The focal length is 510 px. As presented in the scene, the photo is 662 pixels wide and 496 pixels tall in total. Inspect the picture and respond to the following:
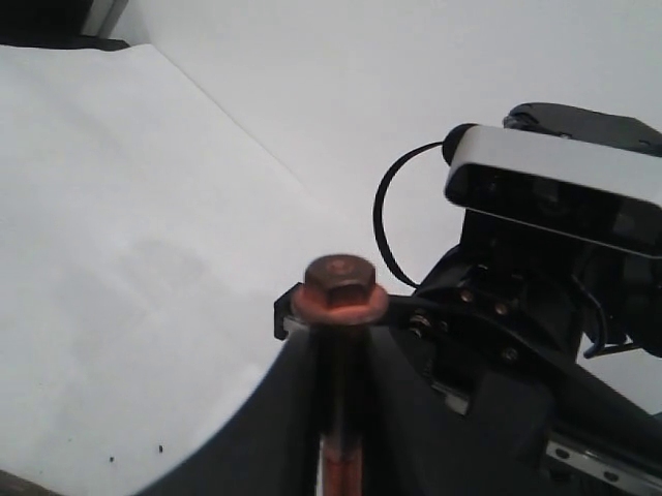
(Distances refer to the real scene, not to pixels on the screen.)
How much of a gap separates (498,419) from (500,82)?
0.552 meters

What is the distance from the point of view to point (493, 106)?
2.086 ft

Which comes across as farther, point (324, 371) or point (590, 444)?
point (590, 444)

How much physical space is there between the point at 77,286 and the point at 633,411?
0.330m

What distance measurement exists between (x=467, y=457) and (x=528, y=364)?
0.354 ft

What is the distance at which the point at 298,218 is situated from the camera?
655 mm

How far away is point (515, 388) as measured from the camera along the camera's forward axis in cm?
15.7

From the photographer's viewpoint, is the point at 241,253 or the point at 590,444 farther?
the point at 241,253

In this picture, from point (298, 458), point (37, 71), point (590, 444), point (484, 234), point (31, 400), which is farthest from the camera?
point (37, 71)

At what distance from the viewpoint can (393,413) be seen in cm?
7.9

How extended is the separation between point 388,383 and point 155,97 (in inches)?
24.47

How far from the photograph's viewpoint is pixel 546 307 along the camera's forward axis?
188 millimetres

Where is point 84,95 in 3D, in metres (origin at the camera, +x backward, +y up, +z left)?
(-0.533, 0.135, 0.256)

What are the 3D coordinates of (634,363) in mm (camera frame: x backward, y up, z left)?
(-690, -184, -405)

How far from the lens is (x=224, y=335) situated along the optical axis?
411 millimetres

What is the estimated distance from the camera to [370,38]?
25.48 inches

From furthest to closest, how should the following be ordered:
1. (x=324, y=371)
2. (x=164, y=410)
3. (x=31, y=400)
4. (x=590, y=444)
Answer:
(x=164, y=410)
(x=31, y=400)
(x=590, y=444)
(x=324, y=371)

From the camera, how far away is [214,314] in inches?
16.57

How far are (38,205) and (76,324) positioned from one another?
0.109 meters

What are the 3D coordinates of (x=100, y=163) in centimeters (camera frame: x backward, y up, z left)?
(-46.7, 5.6, 21.0)

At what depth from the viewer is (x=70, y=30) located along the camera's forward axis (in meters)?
0.669

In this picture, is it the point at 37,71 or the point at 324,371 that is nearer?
the point at 324,371

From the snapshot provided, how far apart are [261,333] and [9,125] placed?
0.882 ft
